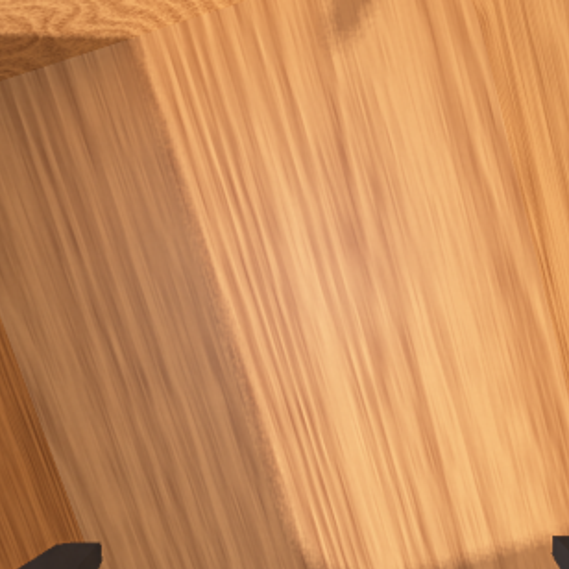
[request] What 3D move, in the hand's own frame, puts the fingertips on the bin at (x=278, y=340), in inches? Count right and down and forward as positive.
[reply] (-0.5, -1.0, 3.1)
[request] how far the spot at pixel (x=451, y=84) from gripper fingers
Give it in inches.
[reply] 5.2
